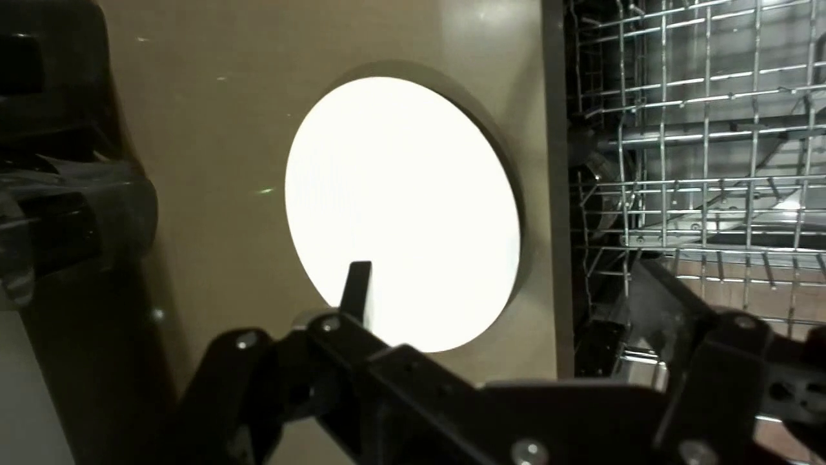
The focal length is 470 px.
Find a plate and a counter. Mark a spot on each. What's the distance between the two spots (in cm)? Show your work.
Plate: pixel (406, 194), depth ≈ 33.2 cm
Counter: pixel (206, 97), depth ≈ 43.9 cm
Difference across the image ≈ 21.2 cm
Depth difference = 43.9 − 33.2 = 10.7 cm
Straight-line distance = √(difference across the image² + depth difference²) = √(21.2² + 10.7²) = 23.7 cm
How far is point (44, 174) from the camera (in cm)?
44.2
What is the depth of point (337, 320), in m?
0.117
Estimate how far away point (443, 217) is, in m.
0.322
